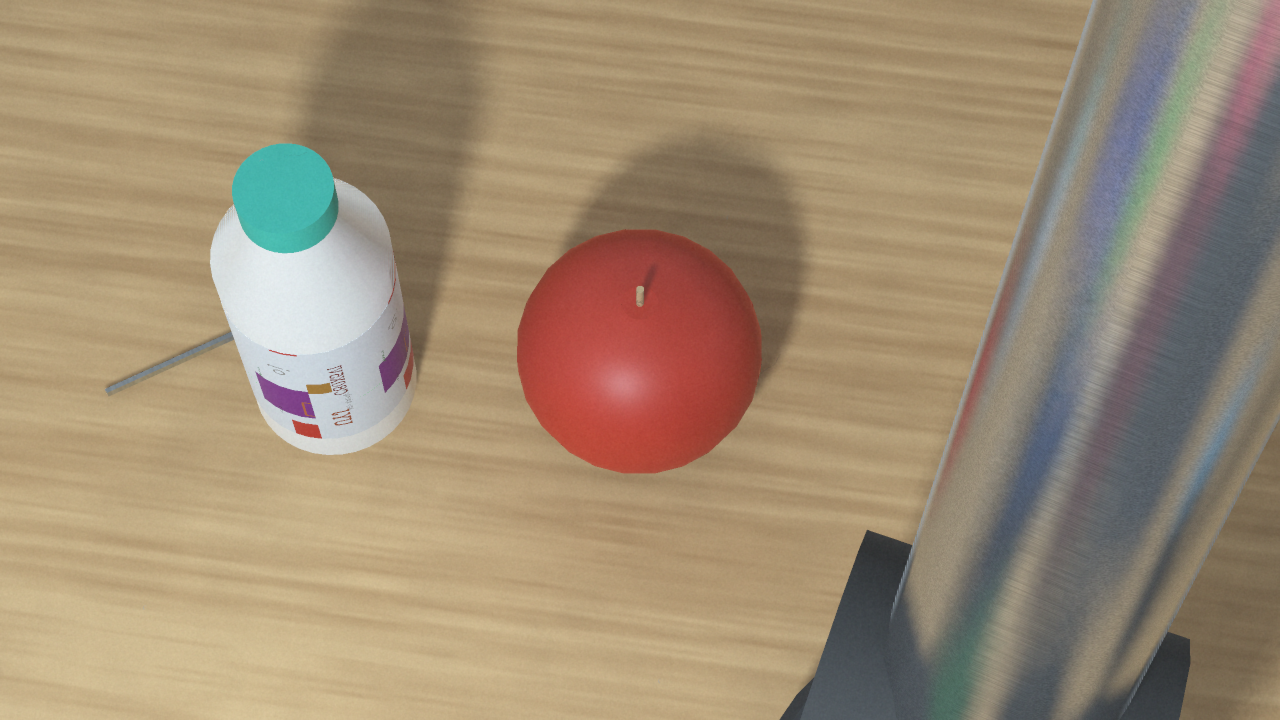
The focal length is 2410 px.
Input: From the camera, how far is the spot at 726,433?
A: 504 millimetres
B: 793 millimetres
C: 1965 millimetres
D: 1248 millimetres
Output: B
Input: Of the spot at 482,65 and the bottle @ 314,302, which is a longer way from the camera?
A: the spot at 482,65
B: the bottle @ 314,302
Output: A
Input: Where along the depth axis is the spot at 899,577, counting from the camera?
A: 645 millimetres
B: 1047 millimetres
Output: A
Input: What is the distance between the camera and the spot at 731,353?
A: 774 millimetres
B: 432 millimetres
Output: A
Input: distance from the spot at 899,577 to the bottle @ 314,302?
A: 791 millimetres
B: 401 millimetres
C: 203 millimetres
Output: C
